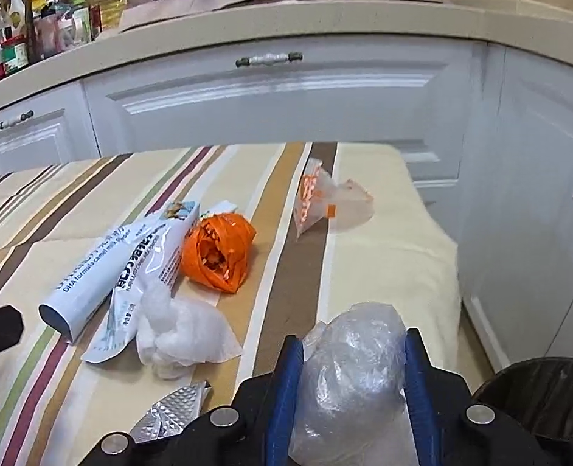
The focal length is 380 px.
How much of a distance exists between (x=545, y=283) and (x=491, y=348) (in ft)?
0.850

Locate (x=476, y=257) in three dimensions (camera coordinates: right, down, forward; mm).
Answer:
(432, 54, 774)

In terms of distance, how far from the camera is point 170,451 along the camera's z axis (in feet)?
0.239

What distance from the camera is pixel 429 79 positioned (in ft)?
2.098

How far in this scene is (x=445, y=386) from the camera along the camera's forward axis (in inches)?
3.20

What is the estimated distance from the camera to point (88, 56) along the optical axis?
59.7 centimetres

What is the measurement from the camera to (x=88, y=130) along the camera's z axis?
2.268 ft

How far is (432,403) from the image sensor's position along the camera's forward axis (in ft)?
0.248

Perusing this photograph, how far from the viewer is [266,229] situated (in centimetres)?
28.6

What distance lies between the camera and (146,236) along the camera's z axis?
0.768 feet

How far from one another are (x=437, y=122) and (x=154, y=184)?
564 mm

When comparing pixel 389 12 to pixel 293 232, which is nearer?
pixel 293 232

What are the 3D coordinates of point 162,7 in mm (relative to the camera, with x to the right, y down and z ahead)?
(-304, -508, 706)

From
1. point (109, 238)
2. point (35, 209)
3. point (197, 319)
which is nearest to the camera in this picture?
point (197, 319)

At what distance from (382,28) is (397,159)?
0.348 metres

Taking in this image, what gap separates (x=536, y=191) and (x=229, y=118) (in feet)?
1.843

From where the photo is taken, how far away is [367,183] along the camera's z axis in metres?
0.337

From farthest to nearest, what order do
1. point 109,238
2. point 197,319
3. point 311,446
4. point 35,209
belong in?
point 35,209 → point 109,238 → point 197,319 → point 311,446

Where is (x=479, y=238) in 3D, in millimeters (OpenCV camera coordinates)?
(422, 8, 744)

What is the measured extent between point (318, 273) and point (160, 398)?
4.83 inches

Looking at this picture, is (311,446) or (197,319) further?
(197,319)

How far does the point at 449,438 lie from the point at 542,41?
1.845 ft

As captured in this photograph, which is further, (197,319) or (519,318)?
(519,318)
